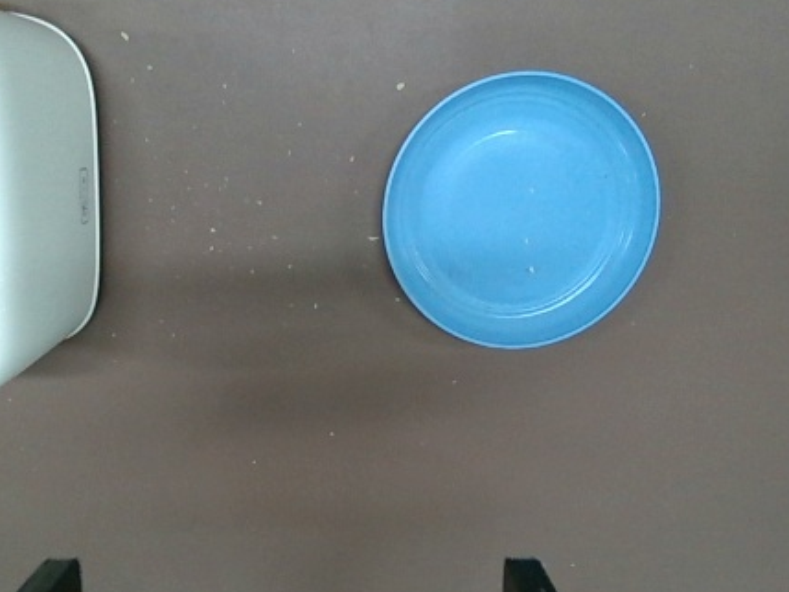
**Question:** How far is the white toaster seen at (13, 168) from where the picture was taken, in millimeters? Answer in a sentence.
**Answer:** The estimated depth of the white toaster seen at (13, 168) from the camera is 377 millimeters.

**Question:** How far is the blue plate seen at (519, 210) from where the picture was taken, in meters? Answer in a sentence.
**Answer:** Seen from the camera, the blue plate seen at (519, 210) lies at a depth of 0.523 meters.

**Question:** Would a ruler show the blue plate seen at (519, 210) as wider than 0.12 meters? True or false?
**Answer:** true

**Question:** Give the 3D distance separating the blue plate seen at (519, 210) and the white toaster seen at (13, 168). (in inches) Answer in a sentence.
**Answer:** Taking depth into account, the blue plate seen at (519, 210) and the white toaster seen at (13, 168) are 13.3 inches apart.

